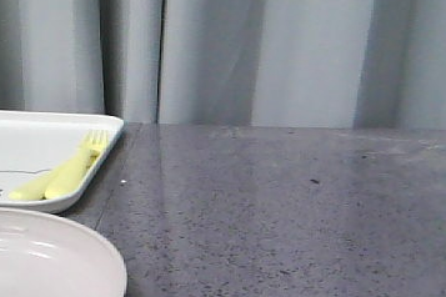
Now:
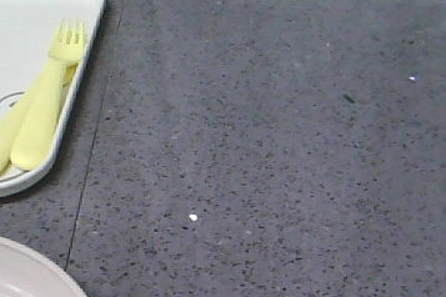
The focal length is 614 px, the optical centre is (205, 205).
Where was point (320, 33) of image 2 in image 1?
[292, 150]
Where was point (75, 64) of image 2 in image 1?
[97, 154]
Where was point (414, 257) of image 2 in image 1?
[365, 255]
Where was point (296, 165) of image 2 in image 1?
[272, 210]
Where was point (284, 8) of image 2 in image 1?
[264, 138]
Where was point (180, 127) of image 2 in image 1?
[179, 190]
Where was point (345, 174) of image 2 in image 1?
[311, 215]
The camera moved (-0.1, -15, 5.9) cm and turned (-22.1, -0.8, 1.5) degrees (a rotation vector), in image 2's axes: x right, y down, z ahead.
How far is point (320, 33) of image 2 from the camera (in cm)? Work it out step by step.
Match in image 1: (292, 150)
Lens distortion: small
Without the rotation = (292, 150) rotated by (22.1, 0.8, -1.5) degrees = (307, -114)
Disparity in y = -114 - 33 = -147 px
Pixels from centre = -114 - 205 = -319 px
Depth = (focal length · move down - pixels from centre · move ahead) / disparity = (614 · (-15) - (-319) · 5.9) / (-147) = (-9210 - (-1882.1)) / (-147) = -7327.9 / (-147) = 49.8 cm
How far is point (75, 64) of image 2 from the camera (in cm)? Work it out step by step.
Match in image 1: (97, 154)
Lens distortion: small
Without the rotation = (97, 154) rotated by (22.1, 0.8, -1.5) degrees = (89, -102)
Disparity in y = -102 - 64 = -166 px
Pixels from centre = -102 - 205 = -307 px
Depth = (focal length · move down - pixels from centre · move ahead) / disparity = (614 · (-15) - (-307) · 5.9) / (-166) = (-9210 - (-1811.3)) / (-166) = -7398.7 / (-166) = 44.6 cm
